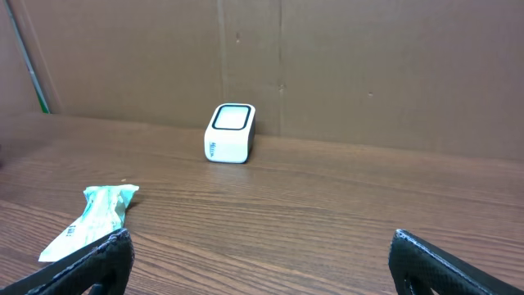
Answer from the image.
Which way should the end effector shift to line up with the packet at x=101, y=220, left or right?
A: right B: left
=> B: left
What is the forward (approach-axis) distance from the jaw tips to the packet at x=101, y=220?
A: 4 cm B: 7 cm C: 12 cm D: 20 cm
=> D: 20 cm
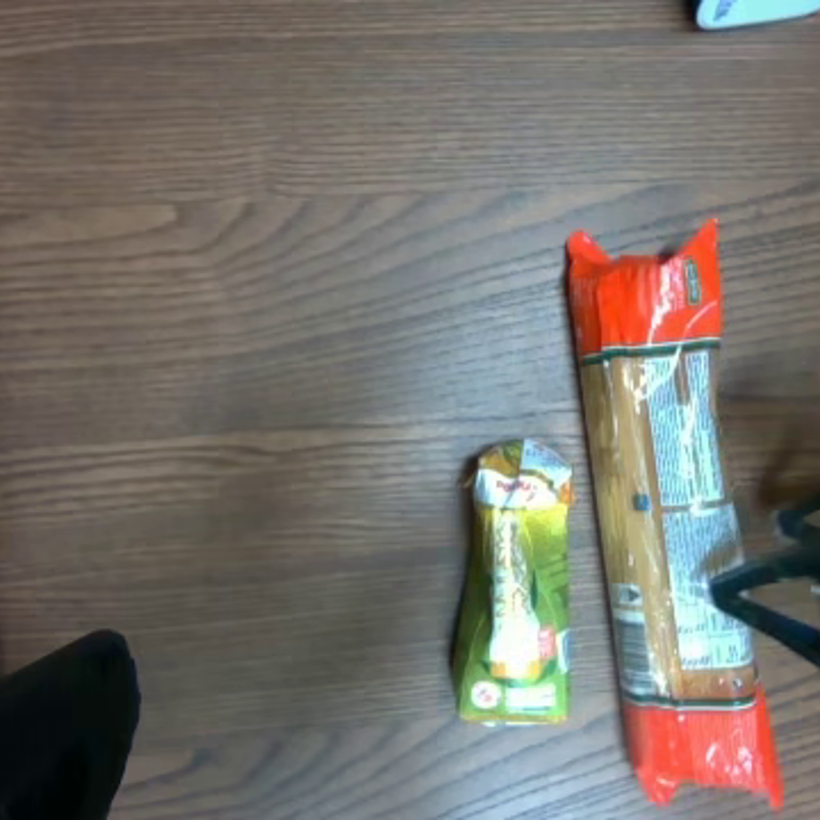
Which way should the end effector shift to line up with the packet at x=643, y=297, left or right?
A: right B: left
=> A: right
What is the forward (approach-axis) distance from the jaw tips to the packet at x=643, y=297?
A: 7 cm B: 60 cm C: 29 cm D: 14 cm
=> C: 29 cm
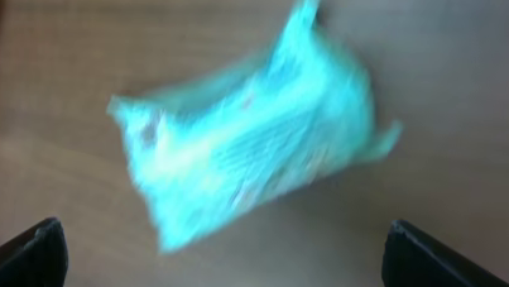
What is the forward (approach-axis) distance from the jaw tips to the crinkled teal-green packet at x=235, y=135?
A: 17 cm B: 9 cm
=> B: 9 cm
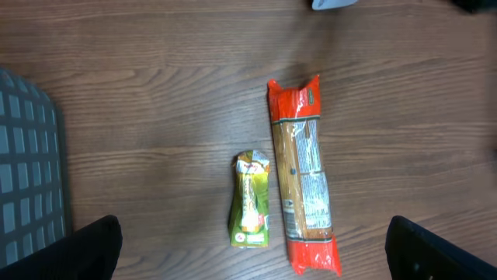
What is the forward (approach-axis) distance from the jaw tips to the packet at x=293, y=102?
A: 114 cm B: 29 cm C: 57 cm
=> B: 29 cm
